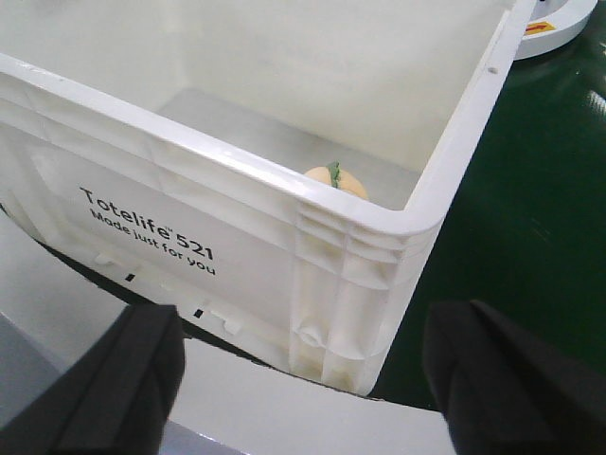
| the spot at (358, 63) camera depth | 45 centimetres |
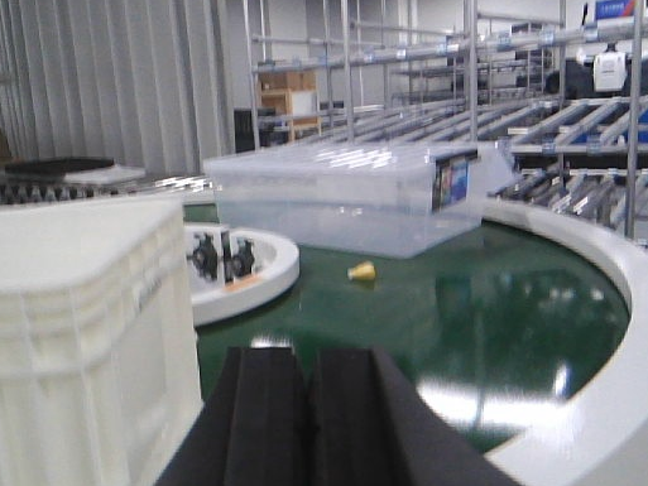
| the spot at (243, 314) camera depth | 88 centimetres |
